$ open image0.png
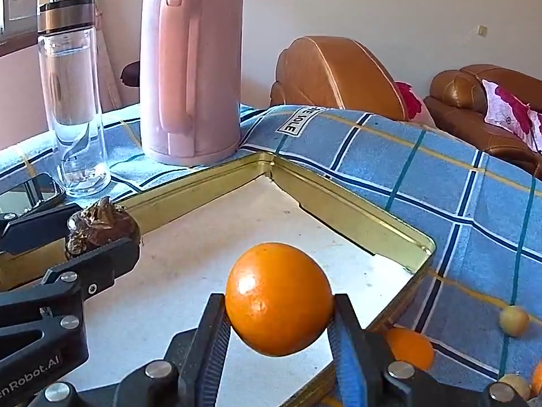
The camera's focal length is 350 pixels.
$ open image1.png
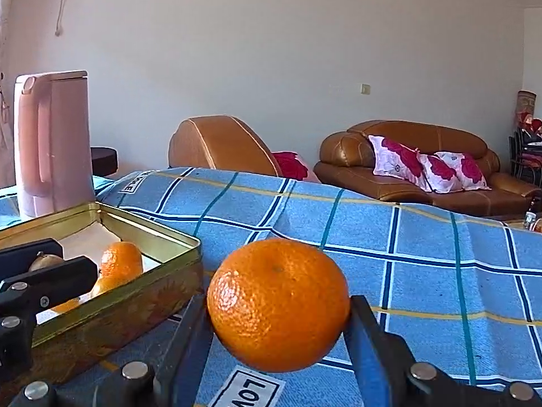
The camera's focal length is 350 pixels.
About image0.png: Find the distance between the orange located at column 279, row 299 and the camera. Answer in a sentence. The distance between the lens and the orange located at column 279, row 299 is 9.8 cm.
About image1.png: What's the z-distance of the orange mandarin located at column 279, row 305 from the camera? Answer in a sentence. The camera sees the orange mandarin located at column 279, row 305 at a depth of 9.6 cm.
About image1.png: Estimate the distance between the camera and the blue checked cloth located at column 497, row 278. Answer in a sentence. Looking through the camera, the blue checked cloth located at column 497, row 278 is about 31.6 cm away.
